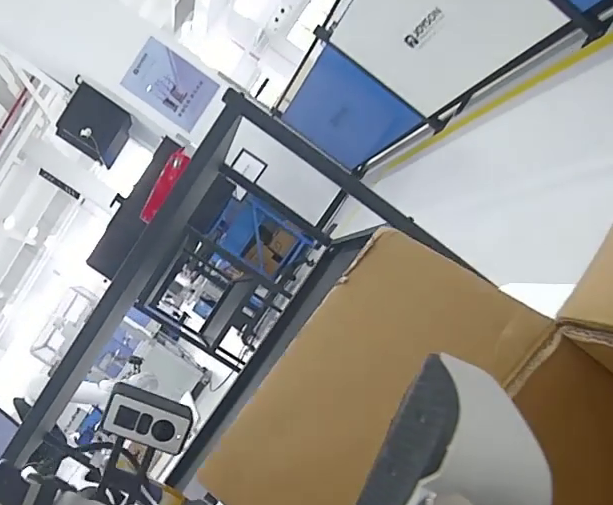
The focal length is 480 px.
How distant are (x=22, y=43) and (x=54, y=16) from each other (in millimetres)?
321

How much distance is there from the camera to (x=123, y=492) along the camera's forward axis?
0.993 feet

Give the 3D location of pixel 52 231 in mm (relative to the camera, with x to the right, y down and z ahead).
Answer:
(-3132, -241, 5616)

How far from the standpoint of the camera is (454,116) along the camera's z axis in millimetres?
3734

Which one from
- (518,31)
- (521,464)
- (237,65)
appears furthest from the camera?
(237,65)

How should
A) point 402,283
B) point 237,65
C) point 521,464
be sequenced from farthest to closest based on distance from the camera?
1. point 237,65
2. point 402,283
3. point 521,464

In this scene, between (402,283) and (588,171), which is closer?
(402,283)

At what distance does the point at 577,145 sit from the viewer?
84.90 inches

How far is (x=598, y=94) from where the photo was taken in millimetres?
2285

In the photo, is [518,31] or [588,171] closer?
[588,171]

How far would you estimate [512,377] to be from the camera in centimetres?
32.1

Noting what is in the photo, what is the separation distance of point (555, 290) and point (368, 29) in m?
3.265

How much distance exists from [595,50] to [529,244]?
115.3 centimetres

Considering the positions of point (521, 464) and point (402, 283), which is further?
point (402, 283)

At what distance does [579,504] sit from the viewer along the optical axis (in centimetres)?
32.2

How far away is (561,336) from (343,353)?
0.441 feet

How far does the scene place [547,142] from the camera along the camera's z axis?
237.8 centimetres

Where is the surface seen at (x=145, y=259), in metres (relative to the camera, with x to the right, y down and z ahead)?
(-0.274, 0.020, 0.799)

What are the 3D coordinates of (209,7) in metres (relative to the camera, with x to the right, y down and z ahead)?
(-1.114, -2.697, 5.811)

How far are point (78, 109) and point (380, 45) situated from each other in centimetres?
233.0

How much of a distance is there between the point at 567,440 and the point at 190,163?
0.651 m

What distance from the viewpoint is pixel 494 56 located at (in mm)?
3213

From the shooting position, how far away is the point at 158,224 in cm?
80.0
